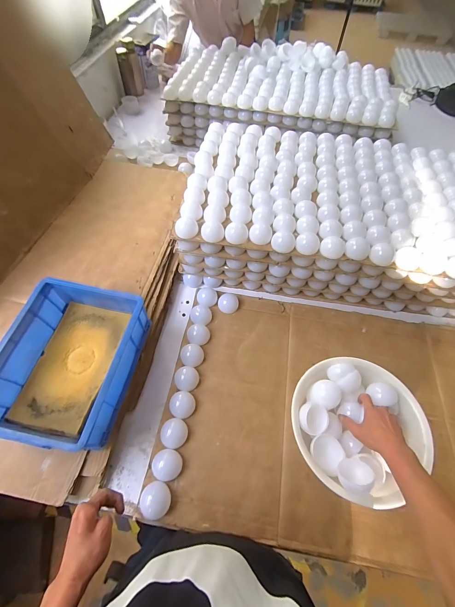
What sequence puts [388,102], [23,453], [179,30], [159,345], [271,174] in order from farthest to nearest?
[179,30] > [388,102] > [271,174] > [159,345] > [23,453]

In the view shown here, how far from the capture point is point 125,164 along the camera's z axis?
1.170 meters

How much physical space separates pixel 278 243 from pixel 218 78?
1.102 m

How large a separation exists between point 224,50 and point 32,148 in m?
1.203

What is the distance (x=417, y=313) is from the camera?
35.16 inches

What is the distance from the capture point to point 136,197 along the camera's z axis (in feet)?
3.437

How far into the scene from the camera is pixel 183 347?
30.06 inches

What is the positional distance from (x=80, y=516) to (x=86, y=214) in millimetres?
910

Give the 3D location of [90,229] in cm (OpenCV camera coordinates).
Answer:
(-48.0, -26.0, 93.5)

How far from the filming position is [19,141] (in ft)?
2.947

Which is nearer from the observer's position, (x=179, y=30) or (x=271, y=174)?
(x=271, y=174)

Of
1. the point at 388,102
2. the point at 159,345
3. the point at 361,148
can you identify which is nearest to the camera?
the point at 159,345

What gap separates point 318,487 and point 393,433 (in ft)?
0.736

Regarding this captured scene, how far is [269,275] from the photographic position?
33.00 inches

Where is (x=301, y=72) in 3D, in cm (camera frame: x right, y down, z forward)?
(38.2, -118.5, 137.6)

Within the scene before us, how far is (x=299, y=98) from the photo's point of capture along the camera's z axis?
3.969ft

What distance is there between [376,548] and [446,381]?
1.556ft

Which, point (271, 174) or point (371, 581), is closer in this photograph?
point (271, 174)

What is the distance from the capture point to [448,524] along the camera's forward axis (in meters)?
0.373

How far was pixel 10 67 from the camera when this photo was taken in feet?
2.732

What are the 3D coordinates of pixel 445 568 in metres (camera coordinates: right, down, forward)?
(0.281, 0.340, 0.344)

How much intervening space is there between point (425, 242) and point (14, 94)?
134.9 cm

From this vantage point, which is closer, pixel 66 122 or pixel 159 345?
pixel 159 345
